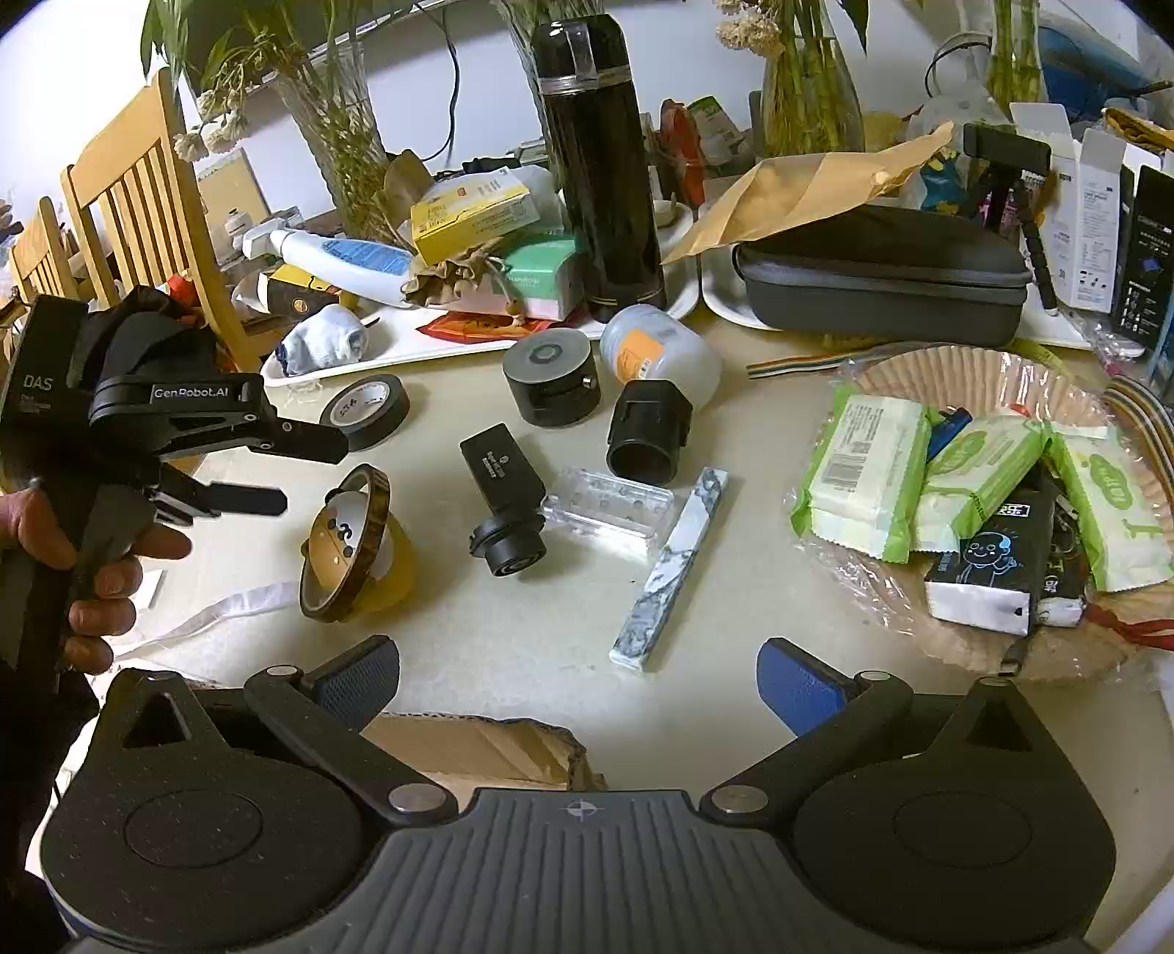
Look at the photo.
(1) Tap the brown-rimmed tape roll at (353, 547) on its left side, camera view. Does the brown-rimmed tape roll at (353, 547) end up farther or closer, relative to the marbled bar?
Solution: Closer
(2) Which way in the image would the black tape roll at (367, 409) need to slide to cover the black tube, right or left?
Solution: Right
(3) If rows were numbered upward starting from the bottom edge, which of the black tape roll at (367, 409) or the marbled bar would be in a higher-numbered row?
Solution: The black tape roll
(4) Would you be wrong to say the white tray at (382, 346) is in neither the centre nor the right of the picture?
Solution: No
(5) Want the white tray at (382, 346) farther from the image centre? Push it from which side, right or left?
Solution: Right
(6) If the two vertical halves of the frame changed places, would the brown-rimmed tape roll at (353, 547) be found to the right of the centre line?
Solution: Yes
